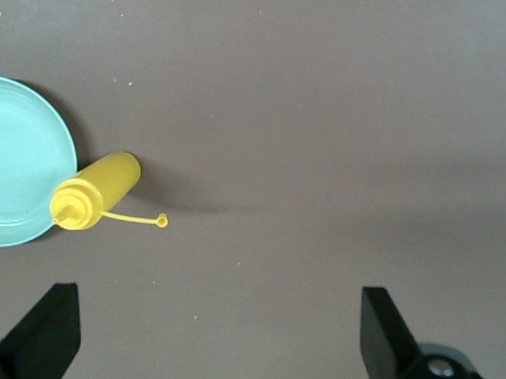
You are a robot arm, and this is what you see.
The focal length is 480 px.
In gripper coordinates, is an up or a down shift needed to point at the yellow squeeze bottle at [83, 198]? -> down
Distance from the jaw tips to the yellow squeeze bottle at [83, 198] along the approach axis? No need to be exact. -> 25 cm
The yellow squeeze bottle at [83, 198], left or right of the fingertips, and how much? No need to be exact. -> 13 cm left
